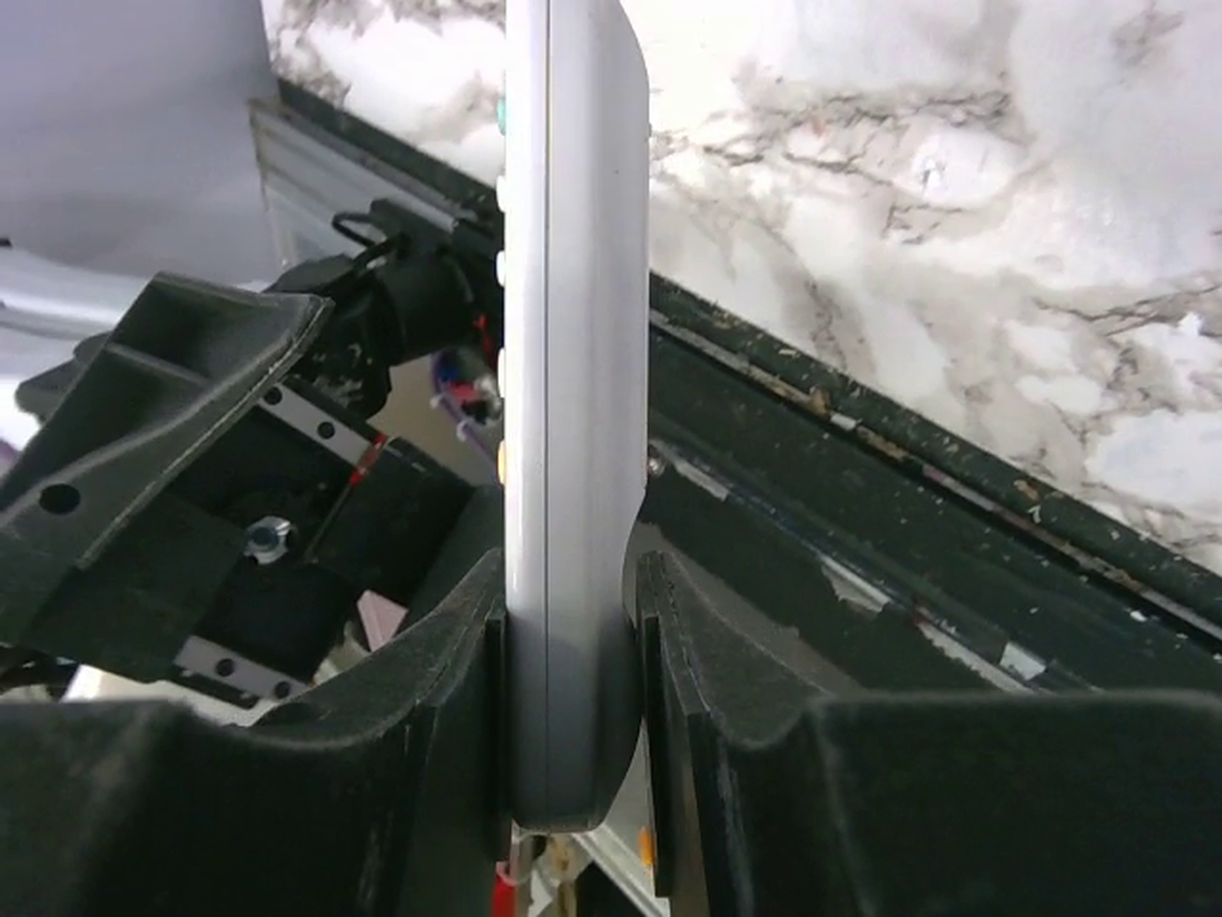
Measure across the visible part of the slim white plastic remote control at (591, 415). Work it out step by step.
Physical span ~ 2.2 cm
Edges: (506, 415), (646, 415)
Span in pixels = 646 - 506 = 140 px
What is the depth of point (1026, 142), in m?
0.238
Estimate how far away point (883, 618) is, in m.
0.359
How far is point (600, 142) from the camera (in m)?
0.105
